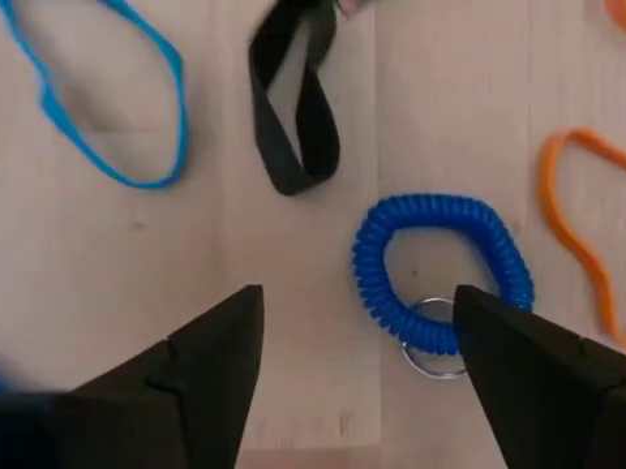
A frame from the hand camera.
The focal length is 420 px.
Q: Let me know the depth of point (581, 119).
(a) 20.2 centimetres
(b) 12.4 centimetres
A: b
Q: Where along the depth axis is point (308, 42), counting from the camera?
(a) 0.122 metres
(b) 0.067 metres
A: a
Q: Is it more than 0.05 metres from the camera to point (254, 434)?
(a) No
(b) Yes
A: b
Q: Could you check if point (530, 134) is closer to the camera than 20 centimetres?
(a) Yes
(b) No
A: a
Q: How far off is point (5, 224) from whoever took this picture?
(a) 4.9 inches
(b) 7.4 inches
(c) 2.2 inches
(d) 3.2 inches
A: a
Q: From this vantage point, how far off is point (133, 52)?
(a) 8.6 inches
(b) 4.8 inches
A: b
